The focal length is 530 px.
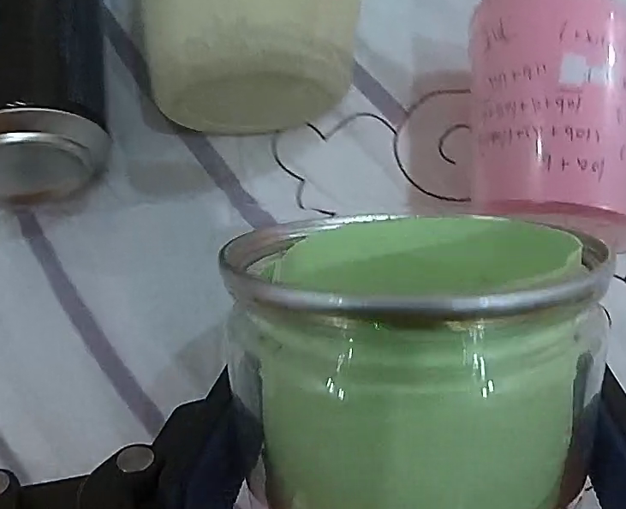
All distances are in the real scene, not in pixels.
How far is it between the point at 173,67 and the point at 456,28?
110mm

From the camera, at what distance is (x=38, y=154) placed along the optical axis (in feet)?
0.460

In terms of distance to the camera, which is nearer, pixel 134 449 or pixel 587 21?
pixel 134 449

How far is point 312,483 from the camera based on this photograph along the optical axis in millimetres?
79

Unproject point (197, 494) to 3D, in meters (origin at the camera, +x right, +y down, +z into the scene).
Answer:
(-0.020, 0.039, 0.080)

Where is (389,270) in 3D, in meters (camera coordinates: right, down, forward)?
(0.019, 0.004, 0.128)

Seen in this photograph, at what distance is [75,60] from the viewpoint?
0.142 metres

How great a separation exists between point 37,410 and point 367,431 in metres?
0.136

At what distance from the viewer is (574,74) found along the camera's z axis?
11.6 cm

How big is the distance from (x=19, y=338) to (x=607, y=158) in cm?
19.0

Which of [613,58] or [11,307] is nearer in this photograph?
[613,58]

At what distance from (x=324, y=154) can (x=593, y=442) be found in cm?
12.3

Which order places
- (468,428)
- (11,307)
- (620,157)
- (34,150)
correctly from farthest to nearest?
(11,307), (34,150), (620,157), (468,428)

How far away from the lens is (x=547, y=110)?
0.391 ft

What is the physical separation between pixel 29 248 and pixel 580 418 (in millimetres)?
175

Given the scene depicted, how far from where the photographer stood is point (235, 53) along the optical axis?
12.7cm

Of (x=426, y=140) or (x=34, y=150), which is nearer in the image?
(x=34, y=150)

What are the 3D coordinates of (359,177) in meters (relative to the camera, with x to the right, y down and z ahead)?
(0.015, -0.025, 0.171)

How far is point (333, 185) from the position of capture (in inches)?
6.74

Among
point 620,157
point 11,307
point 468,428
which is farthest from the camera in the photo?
point 11,307

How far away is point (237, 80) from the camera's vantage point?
0.443 ft

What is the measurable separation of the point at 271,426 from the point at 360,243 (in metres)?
0.058

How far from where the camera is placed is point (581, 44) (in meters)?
0.116
